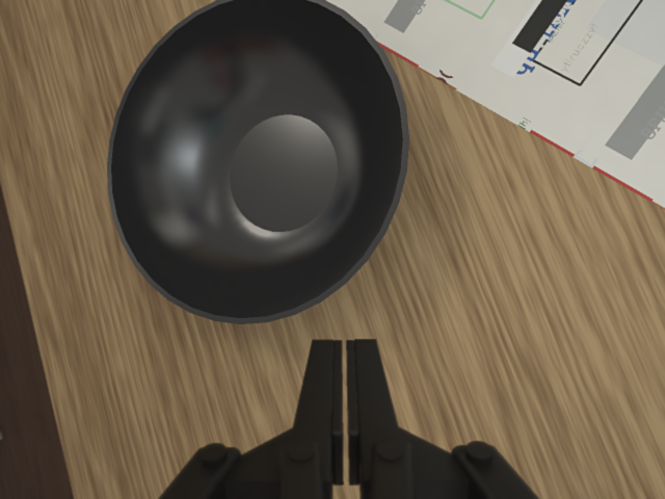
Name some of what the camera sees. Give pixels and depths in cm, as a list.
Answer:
- bowl (258, 158): 31.3 cm

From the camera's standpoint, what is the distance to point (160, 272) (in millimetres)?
283

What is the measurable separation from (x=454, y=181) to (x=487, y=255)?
0.141 ft

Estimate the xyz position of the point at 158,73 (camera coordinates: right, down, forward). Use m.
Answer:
(-0.098, -0.100, 0.293)

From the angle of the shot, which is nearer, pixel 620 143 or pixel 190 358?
pixel 620 143

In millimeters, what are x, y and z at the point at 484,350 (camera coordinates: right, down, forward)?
(78, 52, 267)

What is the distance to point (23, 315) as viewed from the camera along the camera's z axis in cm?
133.7

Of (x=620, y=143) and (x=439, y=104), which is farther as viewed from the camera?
(x=439, y=104)

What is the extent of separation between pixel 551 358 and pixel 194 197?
21.9 cm

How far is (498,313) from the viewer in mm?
266

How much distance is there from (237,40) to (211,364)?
192mm

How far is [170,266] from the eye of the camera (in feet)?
0.951

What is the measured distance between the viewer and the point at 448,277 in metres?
0.276

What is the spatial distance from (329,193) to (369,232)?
47mm

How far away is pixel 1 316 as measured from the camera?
1.362 metres

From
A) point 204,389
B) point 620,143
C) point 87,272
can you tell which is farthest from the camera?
point 87,272

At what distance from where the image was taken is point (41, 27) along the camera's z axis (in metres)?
0.384

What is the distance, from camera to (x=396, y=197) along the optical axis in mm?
235
